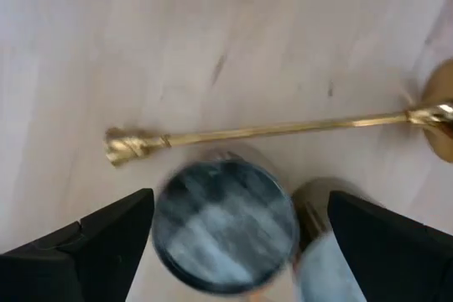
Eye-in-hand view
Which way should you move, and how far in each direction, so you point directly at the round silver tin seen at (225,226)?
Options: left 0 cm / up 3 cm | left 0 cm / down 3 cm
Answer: left 0 cm / down 3 cm
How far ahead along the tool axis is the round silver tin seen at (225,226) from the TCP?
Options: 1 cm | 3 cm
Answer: 3 cm
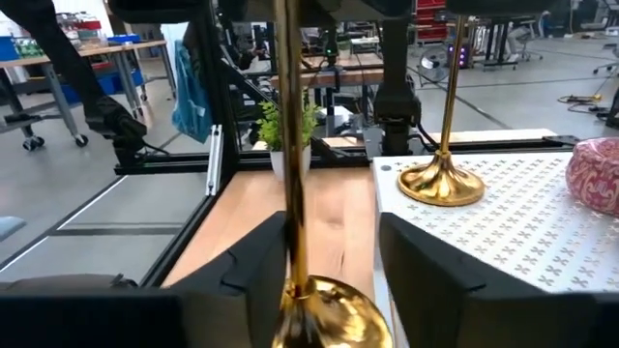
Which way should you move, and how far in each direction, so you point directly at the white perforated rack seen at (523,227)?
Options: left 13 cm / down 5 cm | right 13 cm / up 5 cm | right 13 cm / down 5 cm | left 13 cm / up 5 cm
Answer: right 13 cm / down 5 cm
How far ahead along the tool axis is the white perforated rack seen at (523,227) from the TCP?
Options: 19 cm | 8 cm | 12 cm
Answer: 8 cm
